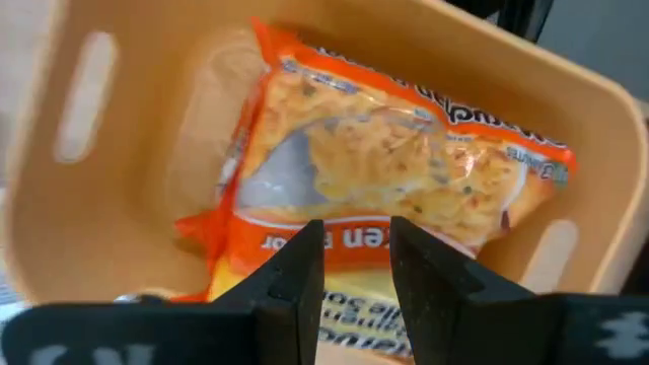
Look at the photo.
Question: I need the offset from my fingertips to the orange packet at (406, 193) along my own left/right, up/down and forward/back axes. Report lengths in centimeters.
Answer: 2.0 right, 0.8 up and 2.1 forward

